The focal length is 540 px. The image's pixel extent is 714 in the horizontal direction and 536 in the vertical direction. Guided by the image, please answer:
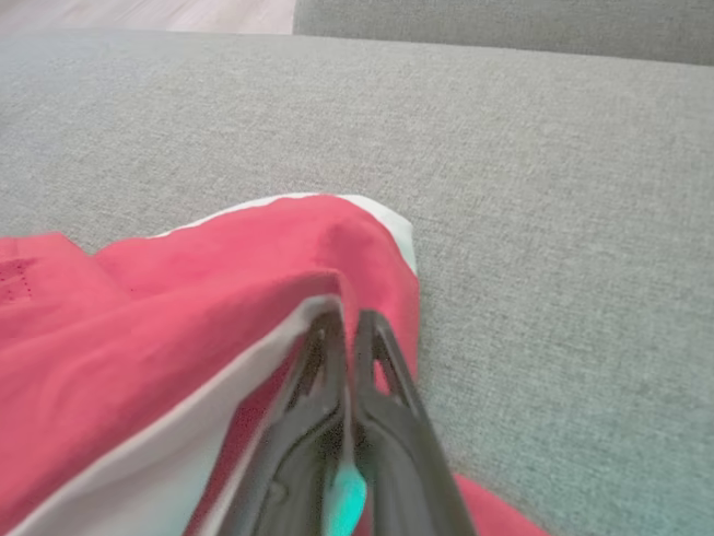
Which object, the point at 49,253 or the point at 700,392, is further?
the point at 49,253

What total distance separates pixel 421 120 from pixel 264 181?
0.07 meters

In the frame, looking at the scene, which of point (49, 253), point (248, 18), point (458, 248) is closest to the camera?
point (49, 253)

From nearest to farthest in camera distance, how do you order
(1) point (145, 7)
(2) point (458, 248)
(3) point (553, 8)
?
(2) point (458, 248) < (3) point (553, 8) < (1) point (145, 7)

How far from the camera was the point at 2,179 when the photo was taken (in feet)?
0.88

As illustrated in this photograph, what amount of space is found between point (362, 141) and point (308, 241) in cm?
10.5

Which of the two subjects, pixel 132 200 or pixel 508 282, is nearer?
pixel 508 282

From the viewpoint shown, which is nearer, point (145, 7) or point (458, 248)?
point (458, 248)

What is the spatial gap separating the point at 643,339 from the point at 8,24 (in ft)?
6.28

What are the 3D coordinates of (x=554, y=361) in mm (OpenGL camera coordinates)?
(54, -26, -148)

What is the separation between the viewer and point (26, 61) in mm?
387

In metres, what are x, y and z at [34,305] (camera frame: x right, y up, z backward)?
(-0.082, -0.010, -0.134)

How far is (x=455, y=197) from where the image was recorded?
0.656 ft

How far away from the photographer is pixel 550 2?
0.41 m

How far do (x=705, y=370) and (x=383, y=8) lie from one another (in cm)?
41.3

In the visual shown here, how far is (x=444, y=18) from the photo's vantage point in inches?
17.43

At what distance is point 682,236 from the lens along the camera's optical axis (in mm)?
170

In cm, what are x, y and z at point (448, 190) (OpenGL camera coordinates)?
(3.4, 2.9, -20.3)

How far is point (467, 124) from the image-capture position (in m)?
0.23

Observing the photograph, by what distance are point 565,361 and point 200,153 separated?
0.600 ft

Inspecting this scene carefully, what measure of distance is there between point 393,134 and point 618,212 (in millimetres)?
98

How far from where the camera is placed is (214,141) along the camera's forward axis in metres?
0.26

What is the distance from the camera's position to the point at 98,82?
1.095ft
